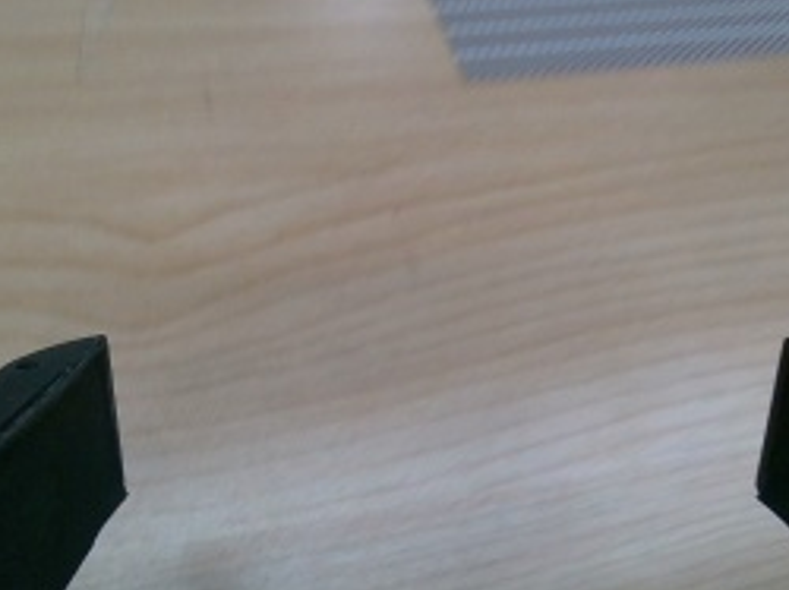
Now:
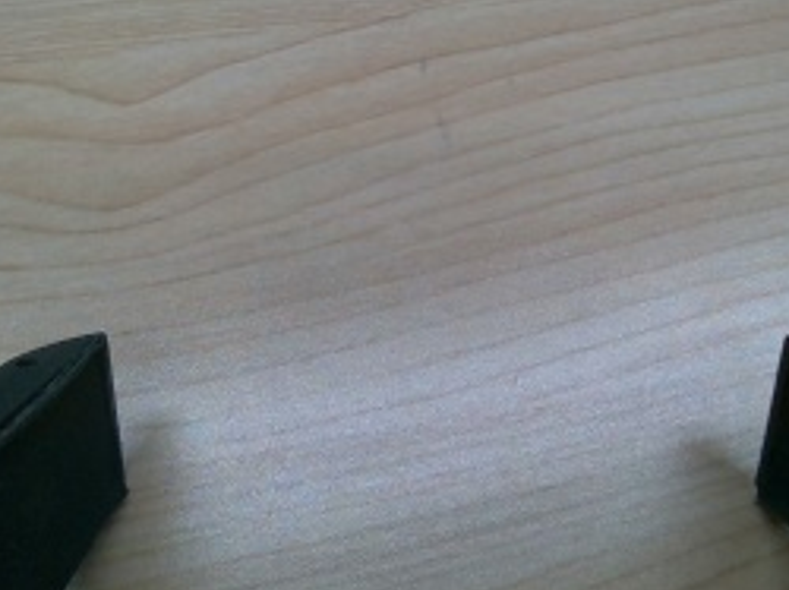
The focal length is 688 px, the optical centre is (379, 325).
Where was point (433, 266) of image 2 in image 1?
[402, 379]
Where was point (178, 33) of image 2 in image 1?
[196, 181]
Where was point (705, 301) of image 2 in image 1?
[622, 409]
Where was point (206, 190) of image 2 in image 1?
[217, 314]
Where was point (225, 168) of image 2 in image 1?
[233, 295]
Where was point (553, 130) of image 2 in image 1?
[501, 267]
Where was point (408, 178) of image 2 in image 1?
[382, 305]
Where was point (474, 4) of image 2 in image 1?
[439, 162]
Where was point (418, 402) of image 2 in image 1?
[387, 491]
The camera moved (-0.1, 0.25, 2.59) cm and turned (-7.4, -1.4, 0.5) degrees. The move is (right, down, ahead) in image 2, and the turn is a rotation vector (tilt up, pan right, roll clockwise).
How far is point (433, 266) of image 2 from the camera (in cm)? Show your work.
Match in image 1: (402, 379)
Lens distortion: small
Corrected for the turn = (402, 379) rotated by (7.4, 1.4, -0.5) degrees = (419, 290)
Shift in y = 290 − 266 = 24 px
Pixels from centre = 290 − 325 = -35 px
Depth = (focal length × move down − pixels from centre × move ahead) ÷ shift = (688 × 0.25 − (-35) × 2.59) ÷ 24 = (172 − (-90.65)) ÷ 24 = 262.65 ÷ 24 = 10.9 cm
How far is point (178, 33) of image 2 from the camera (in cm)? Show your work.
Match in image 1: (196, 181)
Lens distortion: small
Corrected for the turn = (196, 181) rotated by (7.4, 1.4, -0.5) degrees = (206, 88)
Shift in y = 88 − 33 = 55 px
Pixels from centre = 88 − 325 = -237 px
Depth = (focal length × move down − pixels from centre × move ahead) ÷ shift = (688 × 0.25 − (-237) × 2.59) ÷ 55 = (172 − (-613.83)) ÷ 55 = 785.83 ÷ 55 = 14.3 cm
